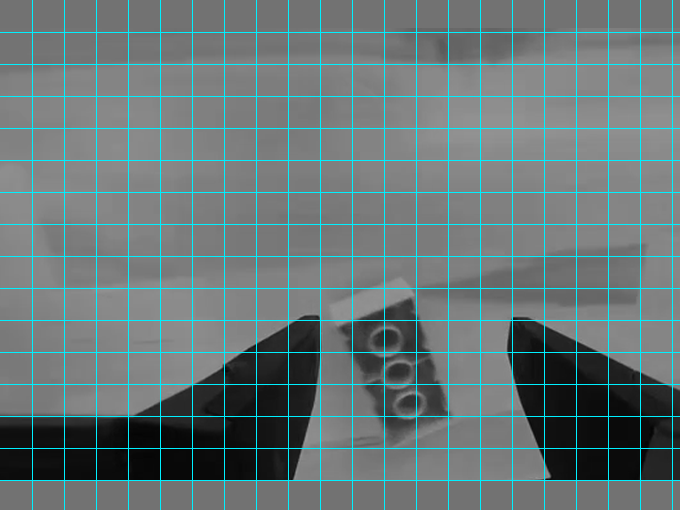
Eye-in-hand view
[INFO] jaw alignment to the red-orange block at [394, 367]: left 0.006 m / down 0.040 m
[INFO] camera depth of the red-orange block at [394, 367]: 0.167 m
